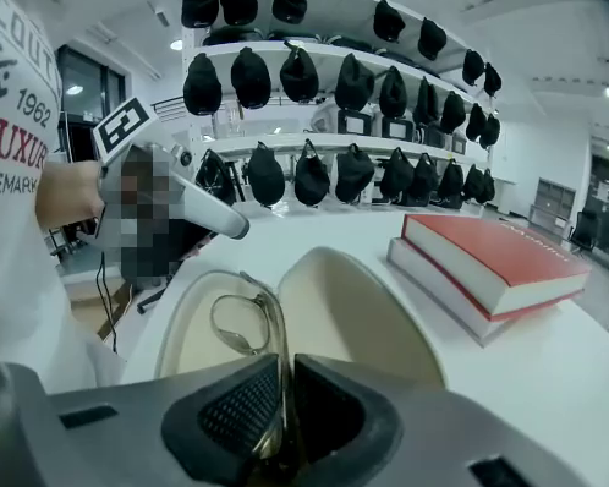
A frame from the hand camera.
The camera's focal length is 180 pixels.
1. Figure out whether pixel x=180, y=133 or pixel x=322, y=164 is nearer the camera.
Pixel x=322, y=164
2. Depth to pixel x=296, y=175, please.
753 mm
3. How much distance lies between pixel x=328, y=102 and pixel x=298, y=168, point to point?
471 mm
4. Relative to pixel x=298, y=168, how far back does pixel x=379, y=125 sit?
206 mm
5. Does pixel x=328, y=102 sit beyond the 1900 mm mark from the camera? (Y/N)
N
